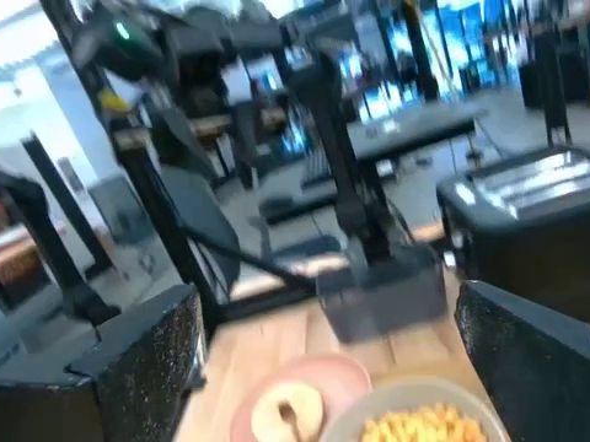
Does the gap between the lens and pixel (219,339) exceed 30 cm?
yes
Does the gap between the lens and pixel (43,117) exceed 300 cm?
yes
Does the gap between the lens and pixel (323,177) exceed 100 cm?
yes
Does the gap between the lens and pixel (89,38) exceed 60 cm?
no
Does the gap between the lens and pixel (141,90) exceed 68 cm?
no
